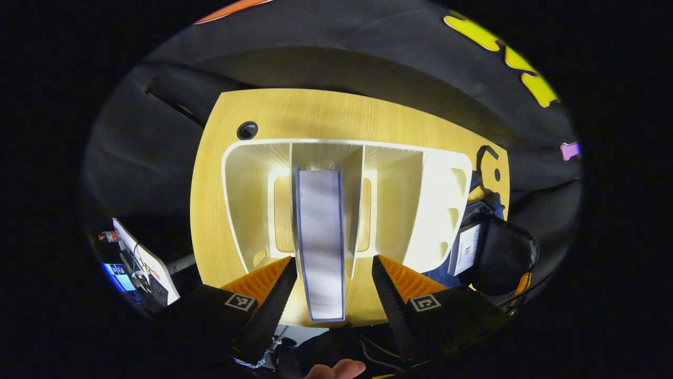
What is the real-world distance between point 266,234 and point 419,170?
290mm

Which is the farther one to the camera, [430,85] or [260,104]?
[260,104]

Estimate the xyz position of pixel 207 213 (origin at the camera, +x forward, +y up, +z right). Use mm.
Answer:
(289, -55, -285)

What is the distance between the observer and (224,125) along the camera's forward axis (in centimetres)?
29.4

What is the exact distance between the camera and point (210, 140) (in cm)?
28.9

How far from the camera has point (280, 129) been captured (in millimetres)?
314

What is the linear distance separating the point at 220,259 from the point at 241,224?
8.69 inches

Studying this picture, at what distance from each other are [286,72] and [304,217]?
344 millimetres

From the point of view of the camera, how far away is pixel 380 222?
321mm

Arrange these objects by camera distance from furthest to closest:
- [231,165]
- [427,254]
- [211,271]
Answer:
[211,271]
[427,254]
[231,165]

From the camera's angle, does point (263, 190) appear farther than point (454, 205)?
Yes

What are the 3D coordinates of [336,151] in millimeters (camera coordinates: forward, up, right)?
(187, 53, 0)

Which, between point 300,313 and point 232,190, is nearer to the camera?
point 232,190

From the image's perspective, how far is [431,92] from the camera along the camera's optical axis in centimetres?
25.9

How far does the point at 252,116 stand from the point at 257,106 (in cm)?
3.2

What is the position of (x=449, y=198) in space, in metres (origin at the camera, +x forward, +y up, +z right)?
(0.196, -0.010, 0.161)

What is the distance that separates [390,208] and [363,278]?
0.672 feet

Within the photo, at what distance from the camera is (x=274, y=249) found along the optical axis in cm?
30.9

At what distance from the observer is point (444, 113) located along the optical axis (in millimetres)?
334

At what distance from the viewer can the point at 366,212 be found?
340mm

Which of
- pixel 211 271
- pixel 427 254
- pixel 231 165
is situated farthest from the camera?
pixel 211 271

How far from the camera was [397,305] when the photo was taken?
72 millimetres

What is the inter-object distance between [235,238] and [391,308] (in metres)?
0.184
